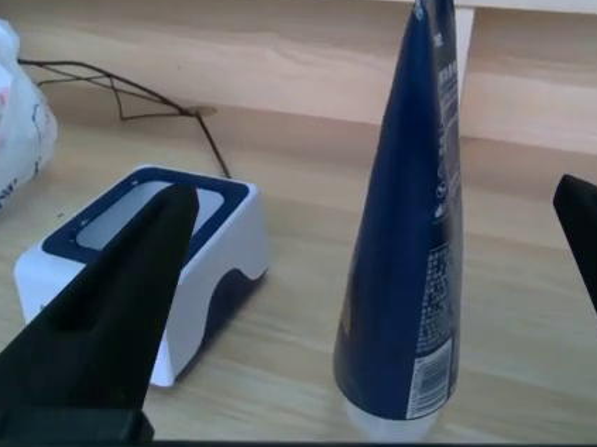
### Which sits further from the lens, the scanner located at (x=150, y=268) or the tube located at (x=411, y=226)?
The tube

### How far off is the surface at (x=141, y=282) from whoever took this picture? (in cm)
9.1 centimeters

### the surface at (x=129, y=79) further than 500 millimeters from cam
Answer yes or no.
Yes

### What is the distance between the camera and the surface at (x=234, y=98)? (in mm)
624 millimeters

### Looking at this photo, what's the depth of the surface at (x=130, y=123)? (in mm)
590 millimeters

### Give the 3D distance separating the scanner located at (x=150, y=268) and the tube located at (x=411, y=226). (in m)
0.071 meters

